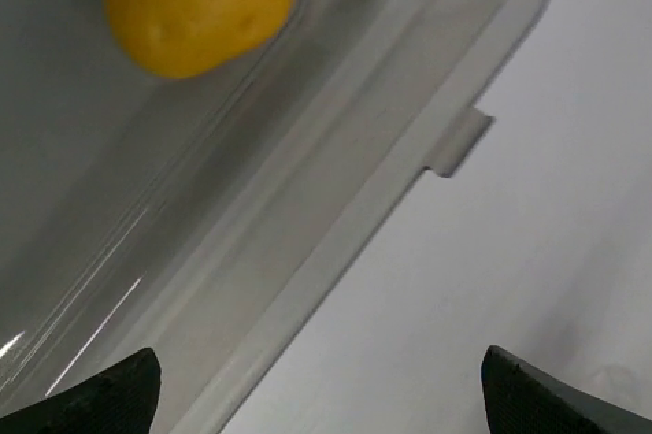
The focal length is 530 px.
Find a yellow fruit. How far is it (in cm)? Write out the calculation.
Pixel: (181, 17)
Opposite edges: (108, 19), (285, 19)
Apparent size = 285 - 108 = 177 px
Real size ≈ 7.1 cm
Depth = focal length * real size / apparent size = 530 * 7.1 / 177 = 21.3 cm
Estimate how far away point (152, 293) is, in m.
0.280
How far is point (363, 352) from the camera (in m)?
0.346
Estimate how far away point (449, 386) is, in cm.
38.6
